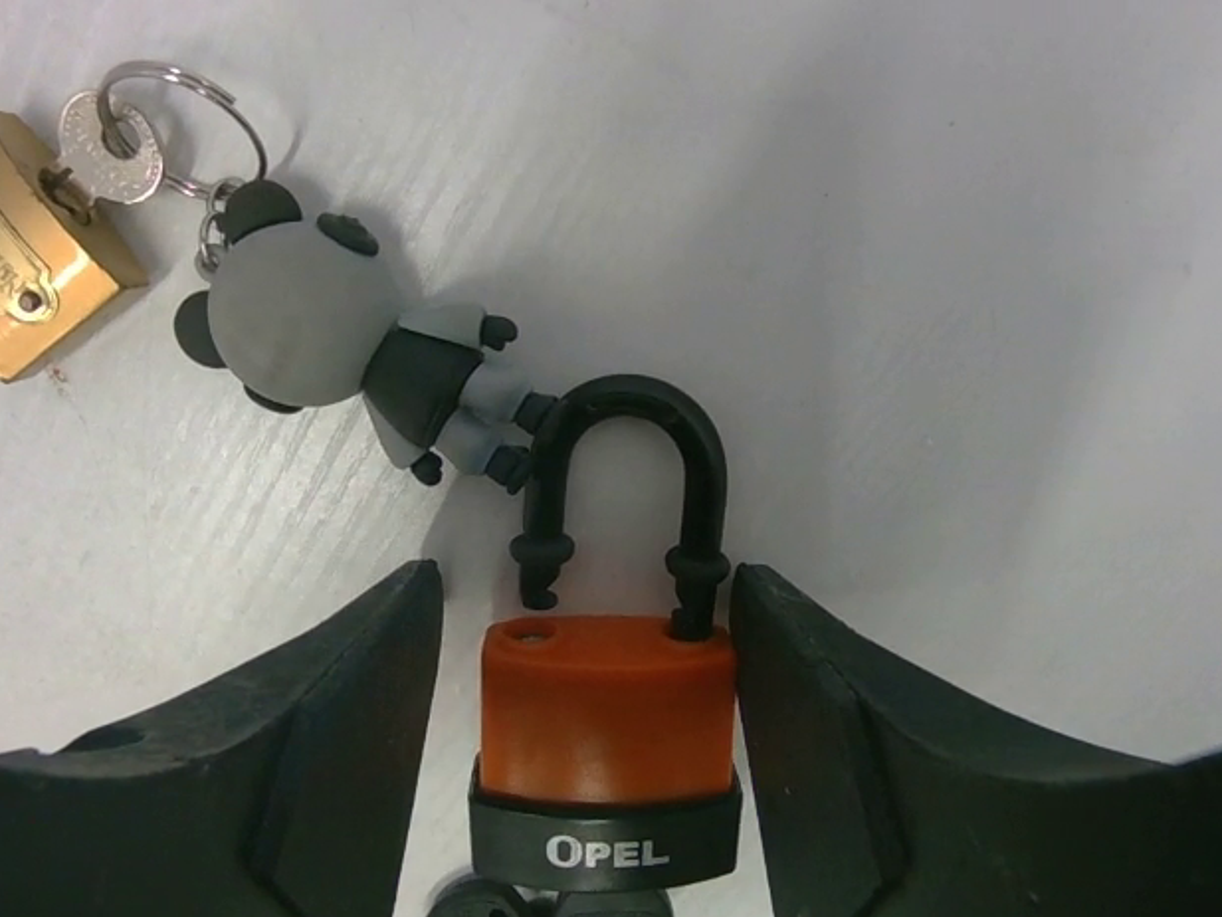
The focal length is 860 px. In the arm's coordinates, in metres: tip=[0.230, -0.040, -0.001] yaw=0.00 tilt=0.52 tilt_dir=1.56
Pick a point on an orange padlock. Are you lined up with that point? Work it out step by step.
Orange padlock: at (603, 781)
Spot straight below the gripper: (582, 578)
Gap right in the image ≈ 0.003 m
Gap up in the image ≈ -0.021 m
Image right, in the arm's axes = (cos(yaw), sin(yaw)) = (cos(0.00), sin(0.00)) = (1.000, 0.000)
Image up, in the arm's axes = (-sin(yaw), cos(yaw)) = (0.000, 1.000)
Move = gap right · image right + gap up · image up = 0.003 · (1.000, 0.000) + (-0.021) · (0.000, 1.000) = (0.003, -0.021) m
Target = tip + move = (0.230, -0.040) + (0.003, -0.021) = (0.233, -0.061) m
Length of the move = √(0.003² + (-0.021)²) = 0.021 m
Lined up (within 0.02 m)? 0.021 ≥ 0.02, so no
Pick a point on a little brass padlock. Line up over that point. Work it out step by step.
Little brass padlock: at (2, 248)
Spot straight below the gripper: (582, 578)
Gap right in the image ≈ -0.082 m
Gap up in the image ≈ 0.057 m
Image right, in the arm's axes = (cos(yaw), sin(yaw)) = (cos(0.00), sin(0.00)) = (1.000, 0.000)
Image up, in the arm's axes = (-sin(yaw), cos(yaw)) = (0.000, 1.000)
Move = gap right · image right + gap up · image up = -0.082 · (1.000, 0.000) + 0.057 · (0.000, 1.000) = (-0.082, 0.057) m
Target = tip + move = (0.230, -0.040) + (-0.082, 0.057) = (0.148, 0.017) m
Length of the move = √((-0.082)² + 0.057²) = 0.100 m
Already lined up (within 0.02 m)? 0.100 ≥ 0.02, so no
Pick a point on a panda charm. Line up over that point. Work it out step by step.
Panda charm: at (300, 321)
Spot straight below the gripper: (582, 578)
Gap right in the image ≈ -0.040 m
Gap up in the image ≈ 0.046 m
Image right, in the arm's axes = (cos(yaw), sin(yaw)) = (cos(0.00), sin(0.00)) = (1.000, 0.000)
Image up, in the arm's axes = (-sin(yaw), cos(yaw)) = (0.000, 1.000)
Move = gap right · image right + gap up · image up = -0.040 · (1.000, 0.000) + 0.046 · (0.000, 1.000) = (-0.040, 0.046) m
Target = tip + move = (0.230, -0.040) + (-0.040, 0.046) = (0.190, 0.006) m
Length of the move = √((-0.040)² + 0.046²) = 0.061 m
Already lined up (within 0.02 m)? 0.061 ≥ 0.02, so no
